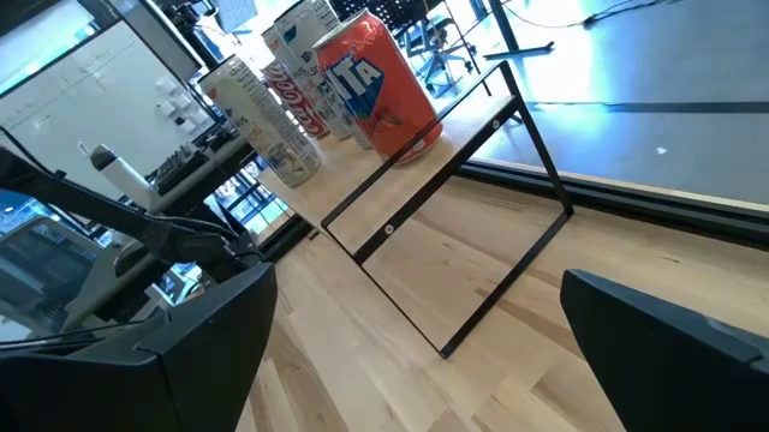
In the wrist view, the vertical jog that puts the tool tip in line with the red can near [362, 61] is 2.5 inches up.
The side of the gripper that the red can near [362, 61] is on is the left.
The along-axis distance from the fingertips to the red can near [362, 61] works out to 8.7 inches.
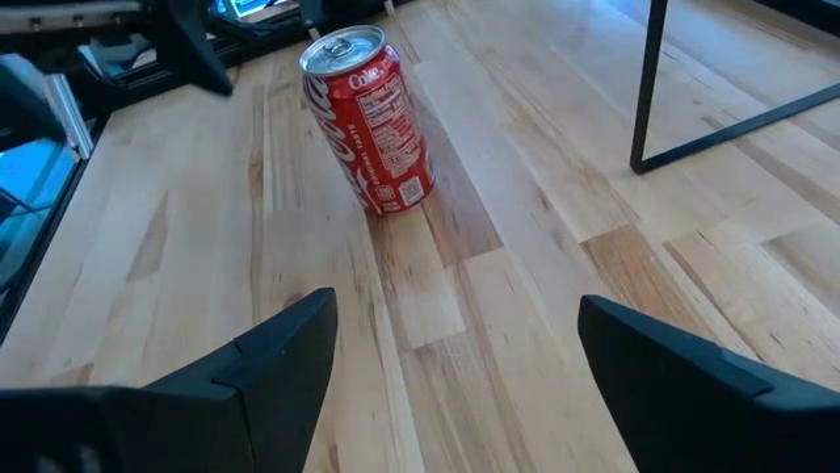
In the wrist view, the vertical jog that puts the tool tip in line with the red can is 1.9 inches up.
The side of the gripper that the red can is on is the left.
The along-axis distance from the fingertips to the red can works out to 6.7 inches.
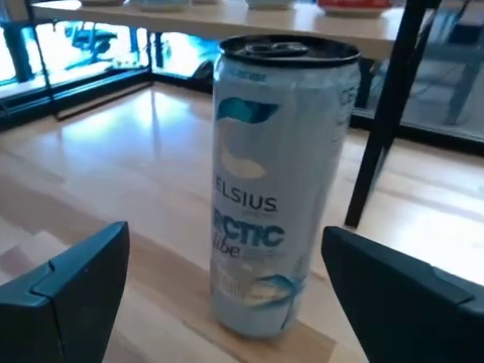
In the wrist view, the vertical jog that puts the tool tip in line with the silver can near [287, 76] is 2.0 inches up.
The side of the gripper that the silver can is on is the right.
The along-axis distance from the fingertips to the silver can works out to 0.9 inches.
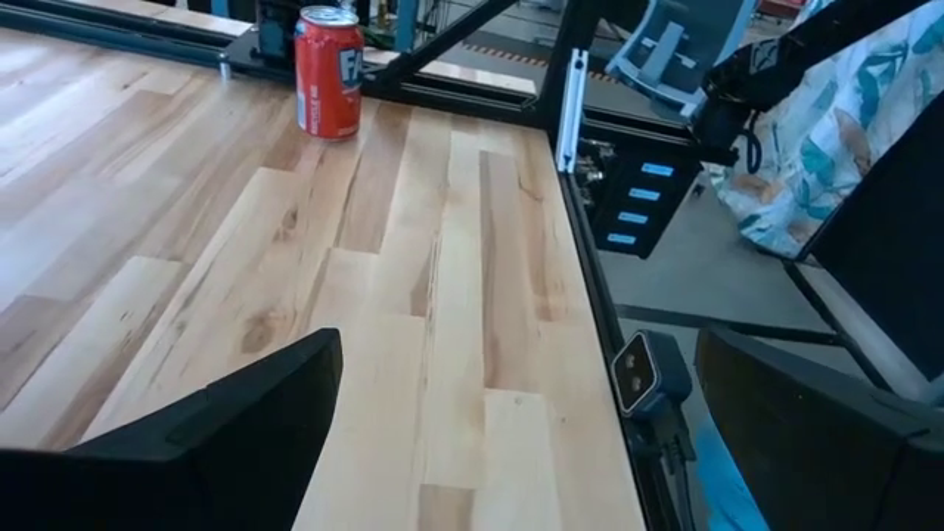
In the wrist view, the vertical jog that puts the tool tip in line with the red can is 4.2 inches up.
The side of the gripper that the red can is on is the left.
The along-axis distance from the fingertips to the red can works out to 16.0 inches.
